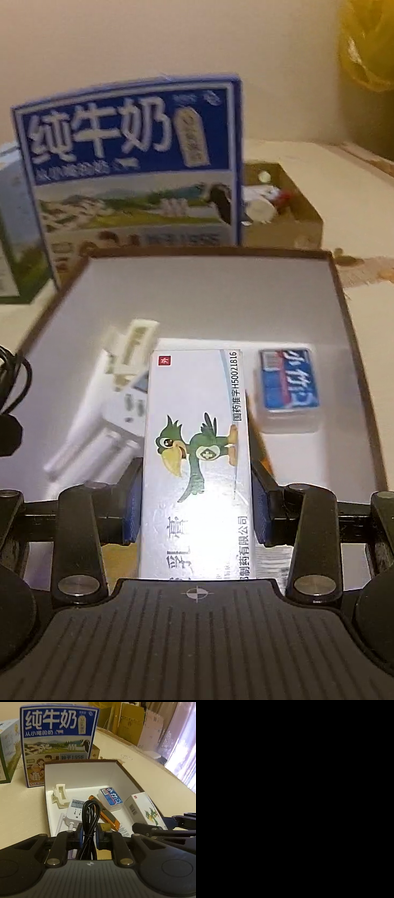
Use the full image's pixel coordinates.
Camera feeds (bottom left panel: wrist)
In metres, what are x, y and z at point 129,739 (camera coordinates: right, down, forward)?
(0.285, -0.535, 0.998)

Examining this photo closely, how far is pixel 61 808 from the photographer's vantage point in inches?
14.49

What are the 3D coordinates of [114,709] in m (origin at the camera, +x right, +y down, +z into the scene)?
(0.174, -0.875, 0.985)

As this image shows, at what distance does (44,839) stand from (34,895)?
5.5 cm

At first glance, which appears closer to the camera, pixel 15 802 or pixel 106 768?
pixel 15 802

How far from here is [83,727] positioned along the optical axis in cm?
32.4

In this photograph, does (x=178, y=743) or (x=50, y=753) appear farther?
(x=178, y=743)

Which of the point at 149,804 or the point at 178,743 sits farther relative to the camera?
the point at 178,743

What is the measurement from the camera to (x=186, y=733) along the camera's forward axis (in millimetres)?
1086

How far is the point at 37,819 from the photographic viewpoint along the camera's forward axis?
32.4 centimetres

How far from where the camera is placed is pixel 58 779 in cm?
38.8

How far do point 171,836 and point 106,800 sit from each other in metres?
0.281

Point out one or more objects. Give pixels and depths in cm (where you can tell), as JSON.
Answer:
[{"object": "blue-labelled clear case", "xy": [111, 798]}, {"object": "open box", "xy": [80, 772], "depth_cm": 39.9}, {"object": "white plug adapter", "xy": [75, 812], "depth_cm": 32.5}, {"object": "green bird", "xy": [151, 816], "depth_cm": 18.3}, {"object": "cream clip", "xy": [59, 796], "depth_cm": 36.6}, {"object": "tall blue milk carton box", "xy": [58, 742], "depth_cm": 32.8}]

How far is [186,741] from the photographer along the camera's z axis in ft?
3.718

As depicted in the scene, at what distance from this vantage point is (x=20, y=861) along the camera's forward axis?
0.174 feet

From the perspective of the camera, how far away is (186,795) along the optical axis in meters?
0.614

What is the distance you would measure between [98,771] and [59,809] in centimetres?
18.2

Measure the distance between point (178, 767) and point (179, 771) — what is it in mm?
54
